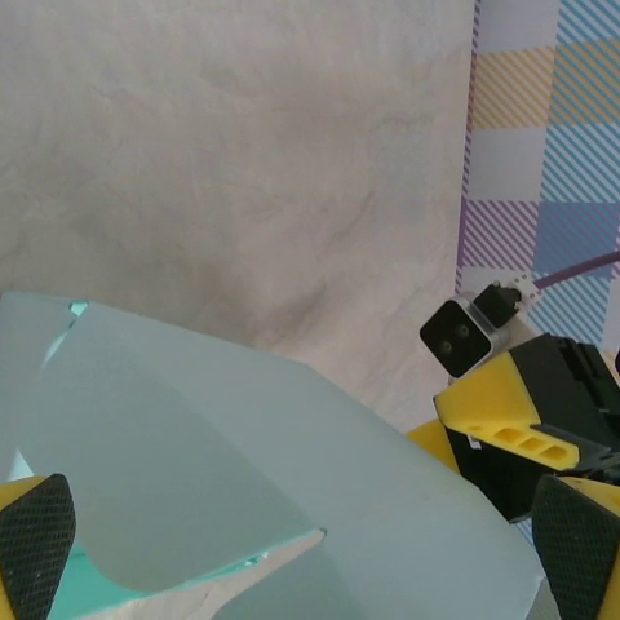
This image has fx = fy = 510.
required lateral move for the box located at [217, 441] ... Left.
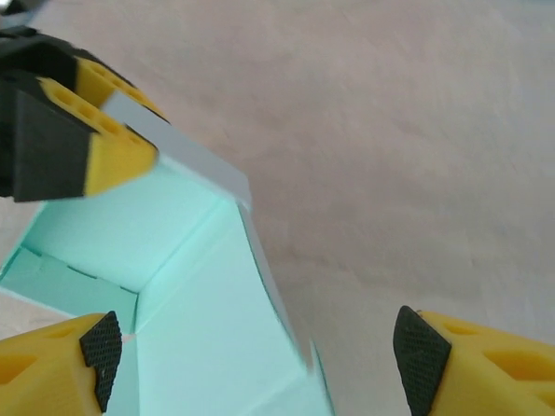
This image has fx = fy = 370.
required lateral move for the box located at [201, 286] ... Left.
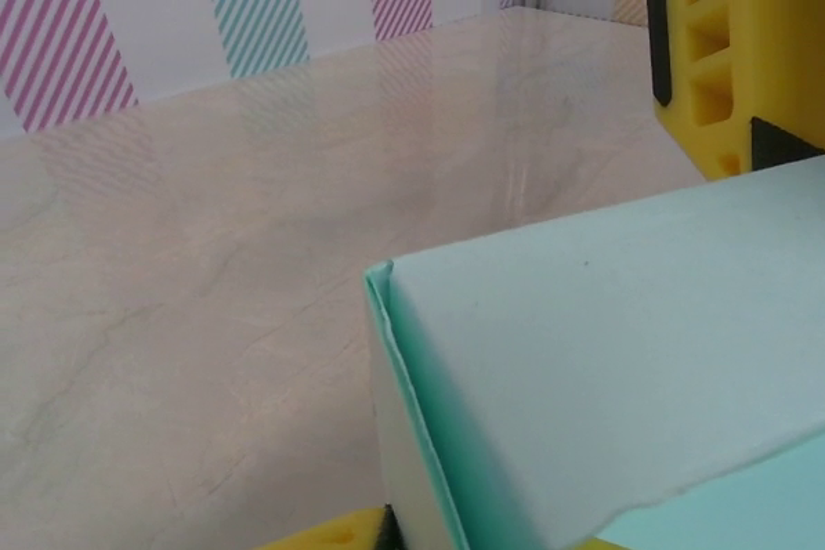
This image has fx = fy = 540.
required lateral move for the paper box located at [594, 346] ... Right.
